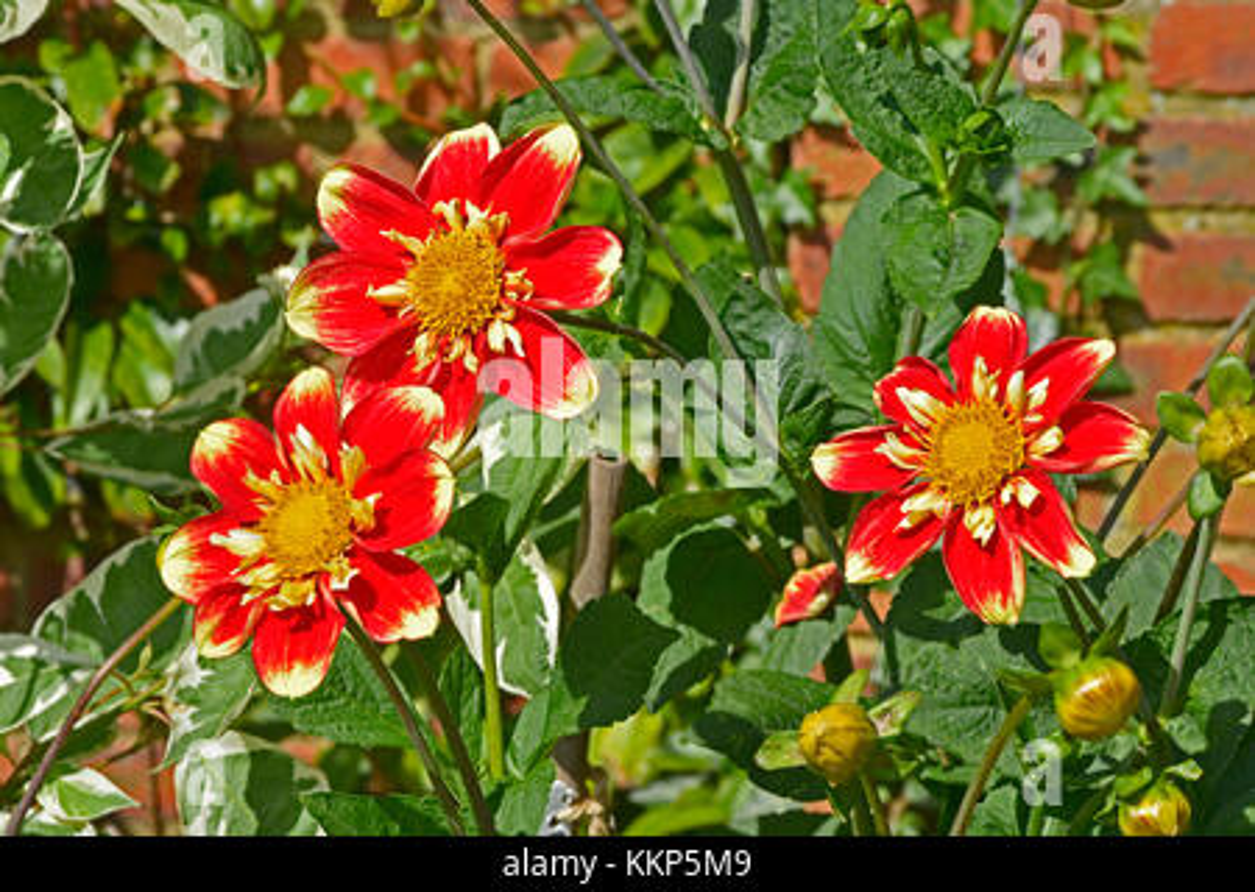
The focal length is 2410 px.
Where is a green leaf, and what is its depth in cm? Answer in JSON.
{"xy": [592, 675], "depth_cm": 76.2}
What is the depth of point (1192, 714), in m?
0.71
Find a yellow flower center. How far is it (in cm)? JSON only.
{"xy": [455, 282], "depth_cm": 66.4}
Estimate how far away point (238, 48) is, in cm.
90.8
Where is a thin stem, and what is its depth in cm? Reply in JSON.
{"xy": [408, 726], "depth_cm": 66.8}
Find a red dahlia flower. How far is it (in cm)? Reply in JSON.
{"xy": [980, 461], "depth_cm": 66.7}
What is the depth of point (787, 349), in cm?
72.2
